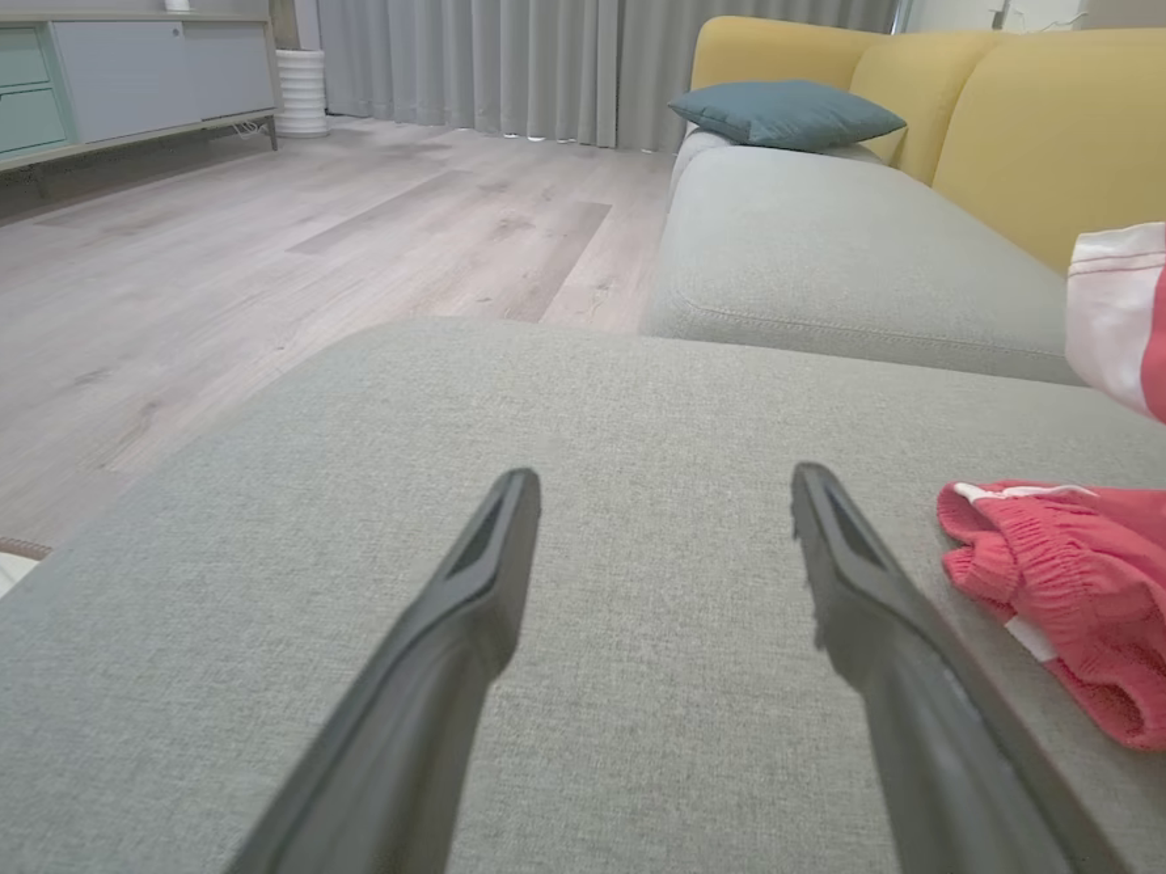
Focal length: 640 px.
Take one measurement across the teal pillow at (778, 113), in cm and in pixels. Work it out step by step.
Real span: about 64.8 cm
Opposite edges: (671, 102), (904, 126)
Span in the image = sqrt((904 - 671)^2 + (126 - 102)^2) = 234 px
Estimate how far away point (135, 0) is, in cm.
221.5
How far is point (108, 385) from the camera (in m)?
1.03
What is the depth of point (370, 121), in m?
3.60
